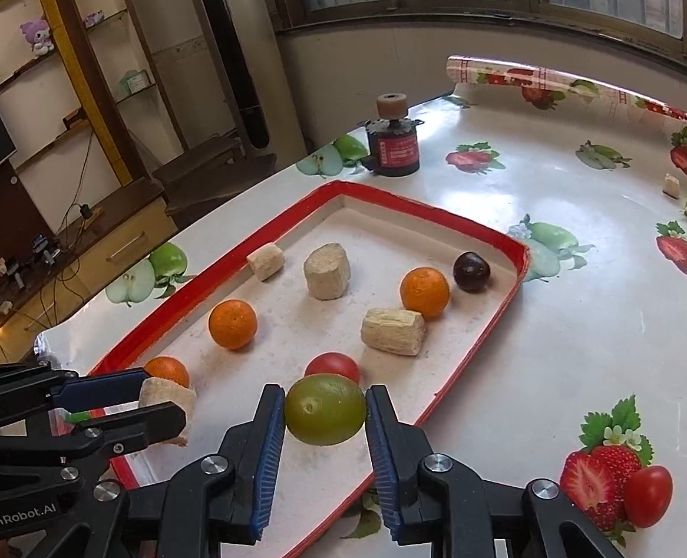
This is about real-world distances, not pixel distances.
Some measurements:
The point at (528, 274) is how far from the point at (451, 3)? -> 151 cm
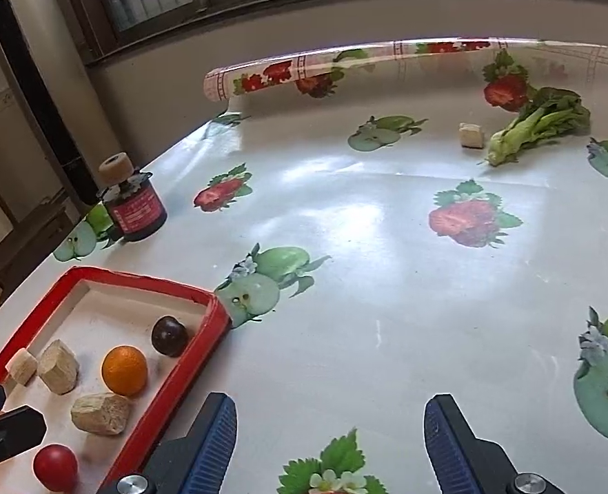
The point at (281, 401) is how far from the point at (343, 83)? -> 46 cm
